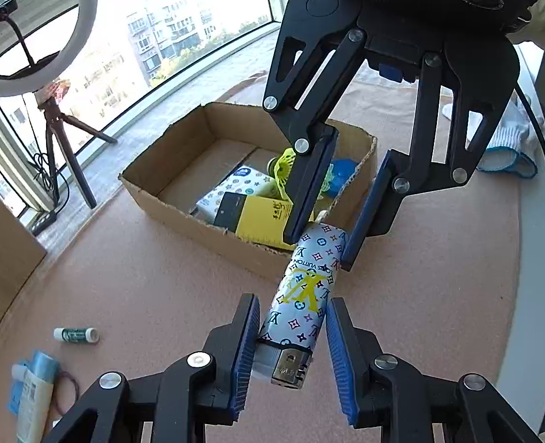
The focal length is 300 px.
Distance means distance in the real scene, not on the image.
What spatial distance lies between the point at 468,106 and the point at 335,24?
66 millimetres

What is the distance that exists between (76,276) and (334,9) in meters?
0.405

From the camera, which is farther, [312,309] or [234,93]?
[234,93]

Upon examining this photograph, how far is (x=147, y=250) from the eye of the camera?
0.332 m

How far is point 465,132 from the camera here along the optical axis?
0.102 m

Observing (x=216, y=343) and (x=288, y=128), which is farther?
(x=288, y=128)

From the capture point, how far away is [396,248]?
262 mm

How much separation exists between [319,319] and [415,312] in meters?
0.148

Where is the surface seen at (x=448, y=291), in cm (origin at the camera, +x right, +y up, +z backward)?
(15.2, -6.1, -22.2)

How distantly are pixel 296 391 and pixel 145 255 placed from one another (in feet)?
0.745

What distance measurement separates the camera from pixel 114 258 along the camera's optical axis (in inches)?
13.24

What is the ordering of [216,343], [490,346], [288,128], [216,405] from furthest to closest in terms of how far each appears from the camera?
[490,346]
[288,128]
[216,343]
[216,405]

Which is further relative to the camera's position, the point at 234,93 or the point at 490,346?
the point at 234,93

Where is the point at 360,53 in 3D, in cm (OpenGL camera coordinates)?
(3.7, 7.4, -11.1)

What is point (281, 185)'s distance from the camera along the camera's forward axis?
0.299 meters

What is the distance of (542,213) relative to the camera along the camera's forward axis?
0.780 feet

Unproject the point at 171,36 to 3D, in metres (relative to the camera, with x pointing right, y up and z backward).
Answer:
(-0.260, 0.462, -0.614)

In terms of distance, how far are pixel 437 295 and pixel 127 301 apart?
1.015 feet

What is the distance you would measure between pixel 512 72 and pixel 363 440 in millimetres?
240

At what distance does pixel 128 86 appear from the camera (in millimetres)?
576

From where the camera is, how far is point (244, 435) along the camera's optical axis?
7.37 inches

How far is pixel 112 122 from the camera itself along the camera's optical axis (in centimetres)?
57.7

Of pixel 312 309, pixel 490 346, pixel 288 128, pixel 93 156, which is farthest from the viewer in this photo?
pixel 93 156
